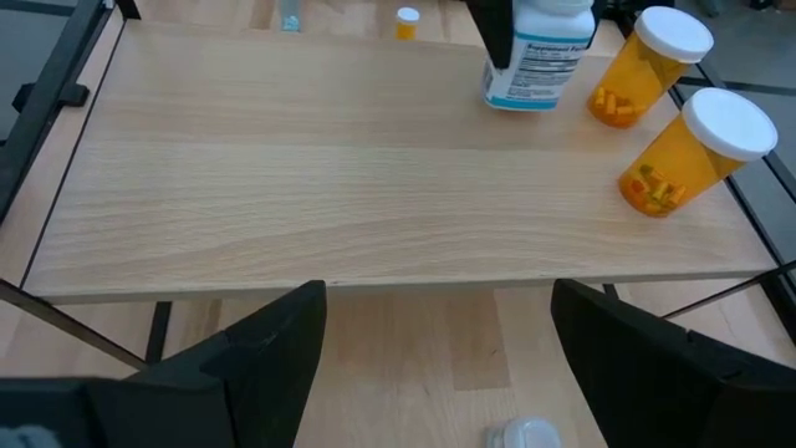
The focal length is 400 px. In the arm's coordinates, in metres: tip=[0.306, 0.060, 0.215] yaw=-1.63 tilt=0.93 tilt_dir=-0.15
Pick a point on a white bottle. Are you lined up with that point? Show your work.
White bottle: at (554, 23)
Spot straight below the gripper: (375, 409)
Offset right in the picture ≈ 0.073 m
Offset up in the picture ≈ 0.161 m
Picture right, in the arm's axes = (cos(yaw), sin(yaw)) = (cos(-1.63), sin(-1.63)) = (-0.059, -0.998)
Picture up, in the arm's axes = (-sin(yaw), cos(yaw)) = (0.998, -0.059)
Move = offset right × picture right + offset up × picture up = 0.073 × (-0.059, -0.998) + 0.161 × (0.998, -0.059) = (0.156, -0.082) m
Target = tip + move = (0.306, 0.060) + (0.156, -0.082) = (0.462, -0.022) m
Distance to move = √(0.156² + (-0.082)²) = 0.176 m
Lined up (within 0.02 m)? 0.176 ≥ 0.02, so no
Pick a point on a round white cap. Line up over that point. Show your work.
Round white cap: at (728, 123)
Spot straight below the gripper: (375, 409)
Offset right in the picture ≈ 0.153 m
Offset up in the picture ≈ 0.104 m
Picture right, in the arm's axes = (cos(yaw), sin(yaw)) = (cos(-1.63), sin(-1.63)) = (-0.059, -0.998)
Picture up, in the arm's axes = (-sin(yaw), cos(yaw)) = (0.998, -0.059)
Move = offset right × picture right + offset up × picture up = 0.153 × (-0.059, -0.998) + 0.104 × (0.998, -0.059) = (0.095, -0.159) m
Target = tip + move = (0.306, 0.060) + (0.095, -0.159) = (0.401, -0.099) m
Distance to move = √(0.095² + (-0.159)²) = 0.185 m
Lined up before the move (within 0.02 m)? 0.185 ≥ 0.02, so no
